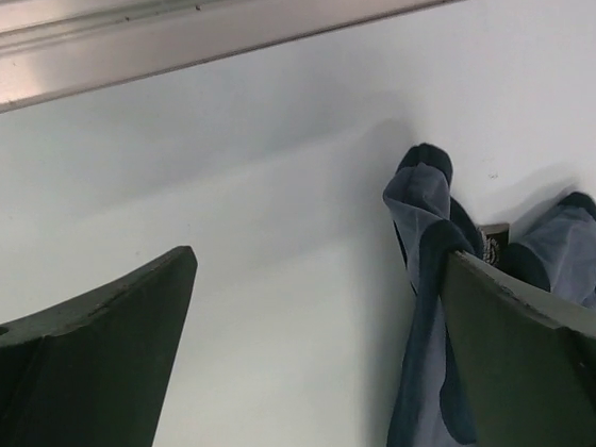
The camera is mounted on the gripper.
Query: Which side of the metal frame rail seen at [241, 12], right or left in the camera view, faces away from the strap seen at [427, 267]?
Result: left
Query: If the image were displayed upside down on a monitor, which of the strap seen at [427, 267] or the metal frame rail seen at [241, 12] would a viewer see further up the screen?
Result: the strap
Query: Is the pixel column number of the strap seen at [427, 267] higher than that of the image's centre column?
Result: yes
